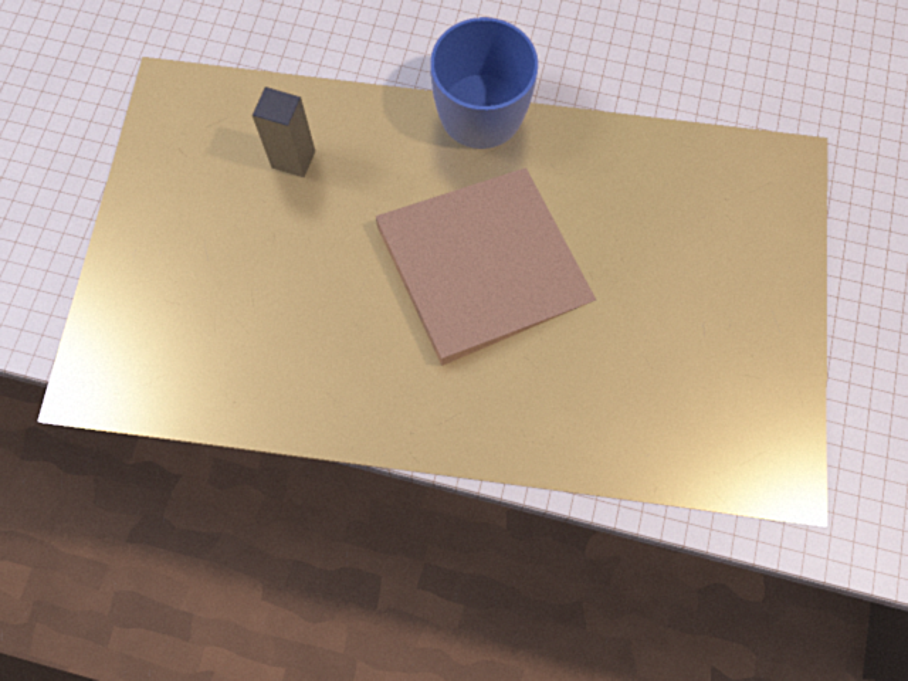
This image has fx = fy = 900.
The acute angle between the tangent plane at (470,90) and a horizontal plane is 0 degrees.
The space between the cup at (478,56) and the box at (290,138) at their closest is 4.4 inches.
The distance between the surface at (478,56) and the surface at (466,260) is 7.8 inches.
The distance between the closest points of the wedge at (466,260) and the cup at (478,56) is 1.2 inches.
